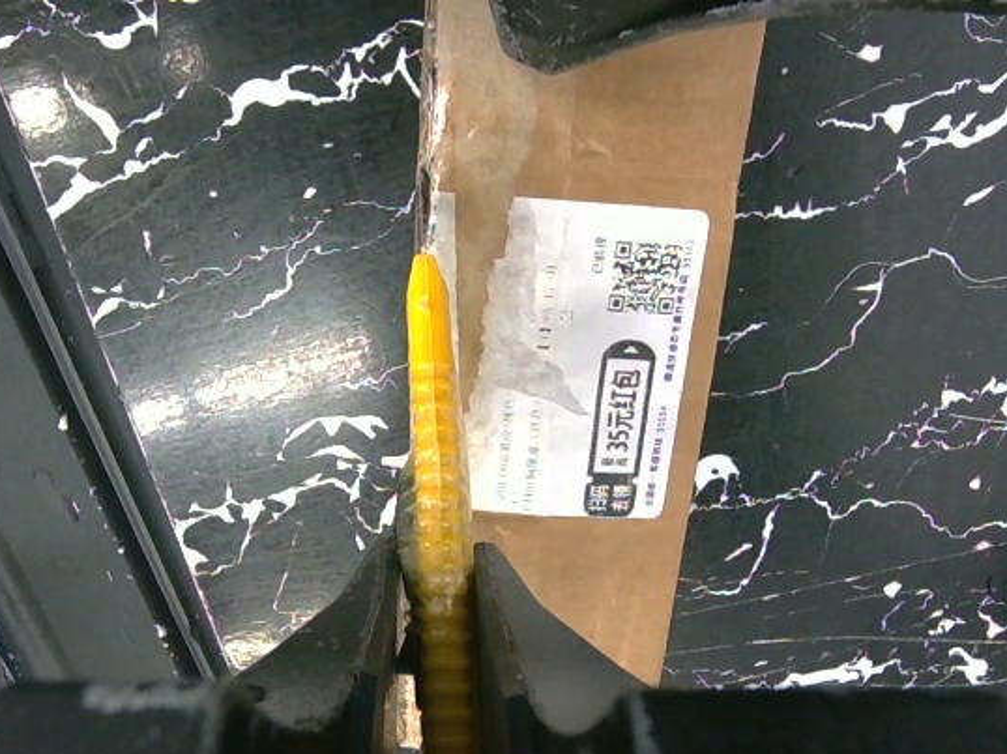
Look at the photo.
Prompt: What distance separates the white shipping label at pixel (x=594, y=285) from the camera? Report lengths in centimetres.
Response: Approximately 16.8 centimetres

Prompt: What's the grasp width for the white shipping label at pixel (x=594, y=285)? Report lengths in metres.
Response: Approximately 0.049 metres

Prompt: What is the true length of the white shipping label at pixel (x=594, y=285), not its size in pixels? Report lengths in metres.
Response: Approximately 0.075 metres

